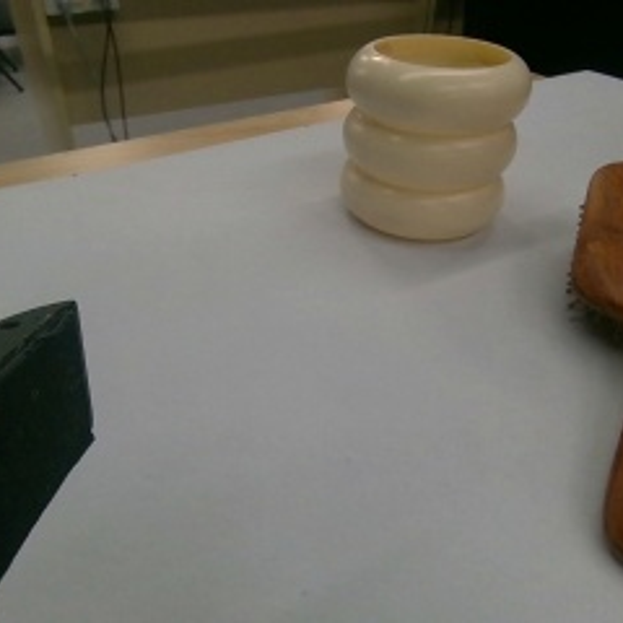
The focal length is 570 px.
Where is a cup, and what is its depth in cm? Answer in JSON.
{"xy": [437, 138], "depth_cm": 30.4}
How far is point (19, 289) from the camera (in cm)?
29.6
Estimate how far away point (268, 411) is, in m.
0.233
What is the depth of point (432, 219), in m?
0.328
